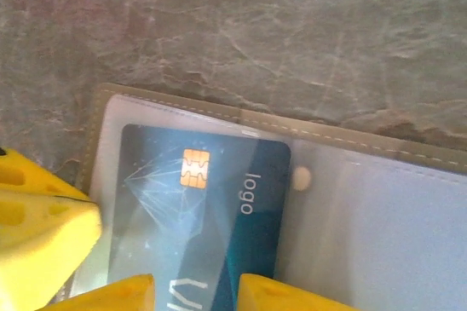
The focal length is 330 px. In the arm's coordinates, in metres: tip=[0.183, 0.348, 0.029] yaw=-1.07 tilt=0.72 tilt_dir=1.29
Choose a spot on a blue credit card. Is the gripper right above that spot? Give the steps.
Blue credit card: at (203, 210)
Spot straight below the gripper: (212, 282)
Gap right in the image ≈ -0.004 m
Gap up in the image ≈ 0.022 m
Image right, in the arm's axes = (cos(yaw), sin(yaw)) = (cos(-1.07), sin(-1.07)) = (0.480, -0.877)
Image up, in the arm's axes = (-sin(yaw), cos(yaw)) = (0.877, 0.480)
Move = gap right · image right + gap up · image up = -0.004 · (0.480, -0.877) + 0.022 · (0.877, 0.480) = (0.017, 0.014) m
Goal = tip + move = (0.183, 0.348) + (0.017, 0.014) = (0.200, 0.362) m
Length of the move = √(0.017² + 0.014²) = 0.022 m
Lined up (within 0.02 m)? 0.022 ≥ 0.02, so no
